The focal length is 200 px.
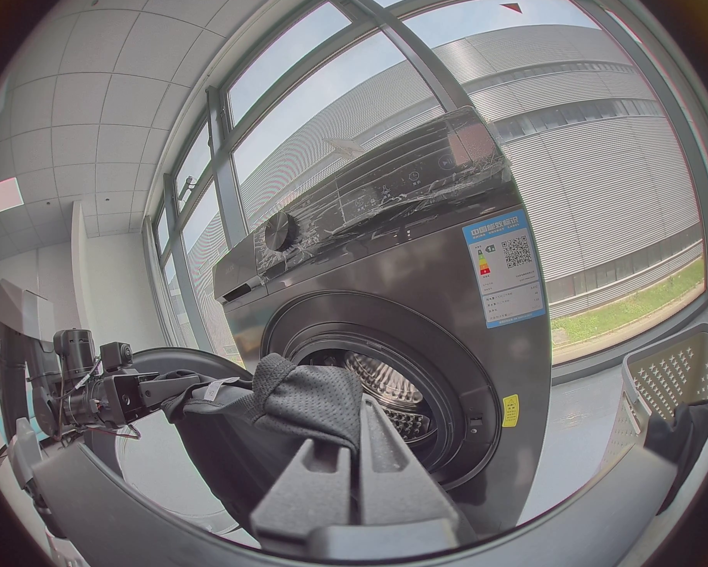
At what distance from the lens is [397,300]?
23.2 centimetres

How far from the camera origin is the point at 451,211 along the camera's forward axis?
0.606 feet

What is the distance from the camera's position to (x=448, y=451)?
23.7cm

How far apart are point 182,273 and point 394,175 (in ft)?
9.428

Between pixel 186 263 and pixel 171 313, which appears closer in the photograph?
pixel 186 263

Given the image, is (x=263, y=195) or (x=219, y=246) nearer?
(x=263, y=195)

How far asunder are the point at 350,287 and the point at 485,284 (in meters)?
0.156

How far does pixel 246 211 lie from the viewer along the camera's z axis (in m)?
1.356

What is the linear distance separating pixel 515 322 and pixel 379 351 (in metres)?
0.168

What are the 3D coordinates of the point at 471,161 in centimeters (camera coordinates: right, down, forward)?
(11.4, -11.8, 16.1)

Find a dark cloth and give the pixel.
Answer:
[677,433]

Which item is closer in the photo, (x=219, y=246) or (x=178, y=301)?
(x=219, y=246)

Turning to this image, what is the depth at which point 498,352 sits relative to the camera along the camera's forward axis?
0.187 metres

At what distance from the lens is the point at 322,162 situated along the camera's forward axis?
0.977 meters

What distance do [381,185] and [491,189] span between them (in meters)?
0.114

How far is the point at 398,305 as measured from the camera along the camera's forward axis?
23.4cm

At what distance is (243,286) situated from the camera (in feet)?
1.191

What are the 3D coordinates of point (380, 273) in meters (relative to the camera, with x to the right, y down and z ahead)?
(0.031, -0.012, 0.234)
